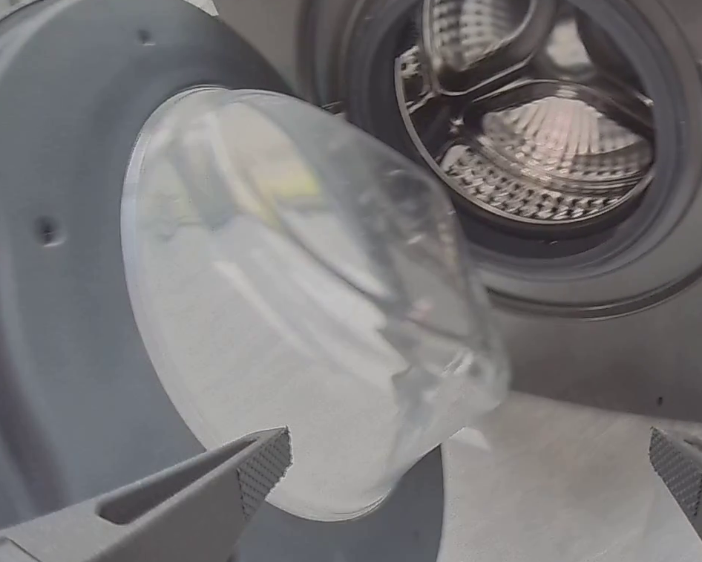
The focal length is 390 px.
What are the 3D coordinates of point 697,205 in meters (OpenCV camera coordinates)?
(0.263, -0.055, 0.214)

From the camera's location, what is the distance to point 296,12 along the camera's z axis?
1.089 feet

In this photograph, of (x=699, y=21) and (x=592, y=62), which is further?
(x=592, y=62)

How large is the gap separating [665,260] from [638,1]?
0.733 feet

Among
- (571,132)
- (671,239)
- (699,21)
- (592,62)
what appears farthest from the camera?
(571,132)

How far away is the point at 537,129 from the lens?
536 millimetres

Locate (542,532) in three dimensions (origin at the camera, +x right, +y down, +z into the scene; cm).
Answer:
(23.7, 35.6, 43.7)

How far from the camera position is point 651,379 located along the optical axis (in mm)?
377

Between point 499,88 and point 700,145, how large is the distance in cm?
41.6

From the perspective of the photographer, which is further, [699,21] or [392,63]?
[392,63]

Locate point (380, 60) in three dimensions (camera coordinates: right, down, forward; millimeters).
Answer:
(19, -205, 327)

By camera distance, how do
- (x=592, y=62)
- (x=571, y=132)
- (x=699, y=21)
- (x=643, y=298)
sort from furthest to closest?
(x=571, y=132) → (x=592, y=62) → (x=643, y=298) → (x=699, y=21)

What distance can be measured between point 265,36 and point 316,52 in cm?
7.5

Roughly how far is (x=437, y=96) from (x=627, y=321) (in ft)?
1.623

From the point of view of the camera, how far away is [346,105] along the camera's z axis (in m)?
0.386

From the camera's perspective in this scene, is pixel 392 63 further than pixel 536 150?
No

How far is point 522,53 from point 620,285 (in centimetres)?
38.3

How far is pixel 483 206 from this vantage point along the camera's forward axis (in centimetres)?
45.6

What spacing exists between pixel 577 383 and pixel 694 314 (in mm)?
232

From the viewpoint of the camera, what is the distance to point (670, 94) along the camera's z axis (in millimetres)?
178

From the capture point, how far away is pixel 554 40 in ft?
1.380

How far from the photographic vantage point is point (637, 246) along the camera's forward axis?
27.6cm

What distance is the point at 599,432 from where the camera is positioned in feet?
1.583
